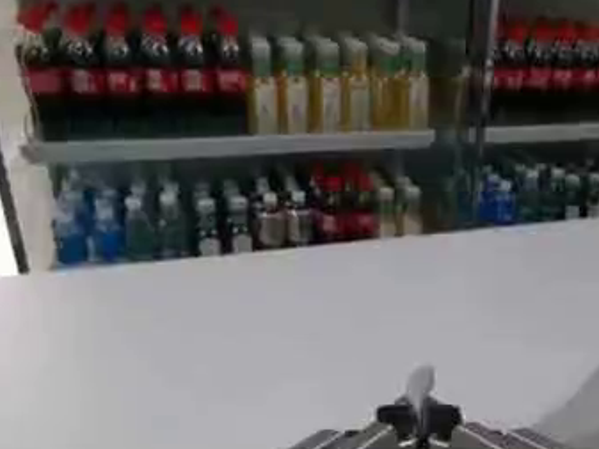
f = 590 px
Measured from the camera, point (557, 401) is 37.6 cm away.
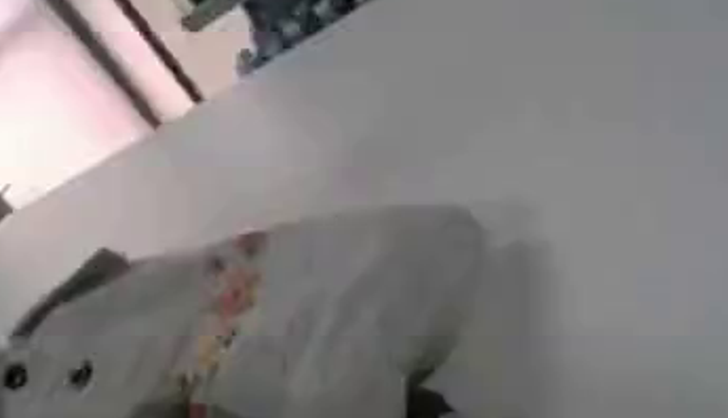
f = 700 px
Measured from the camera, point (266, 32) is 137.1 cm away.
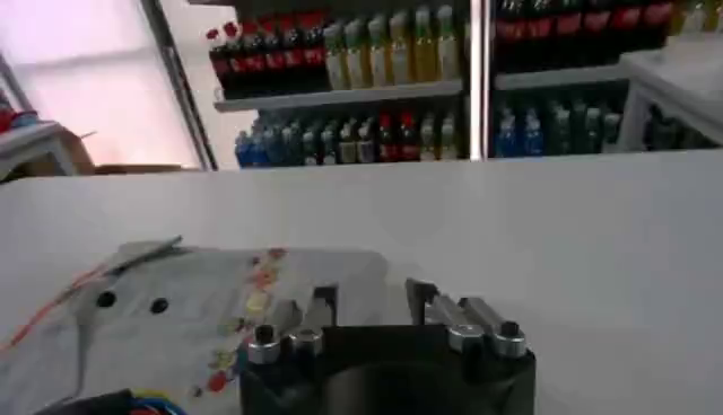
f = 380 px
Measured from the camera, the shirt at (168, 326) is 30.3 cm away.
